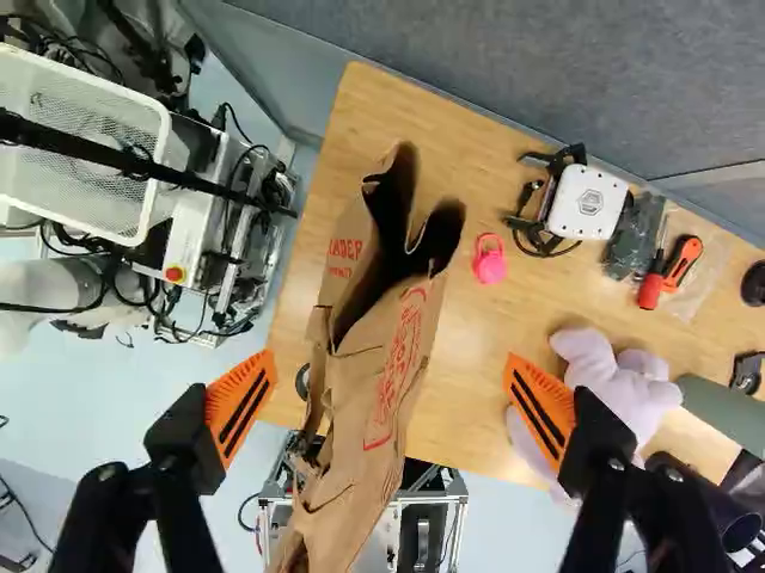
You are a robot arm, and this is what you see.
For a 90 millimeters opening, is the rounded pink tag at (x=490, y=269) narrow enough? True or false?
Answer:
true
Could you estimate how far the rounded pink tag at (x=490, y=269) is from the camera? Measure in mm.
Answer:
461
What size is the rounded pink tag at (x=490, y=269) along its longest edge? Measure in mm.
Answer:
84
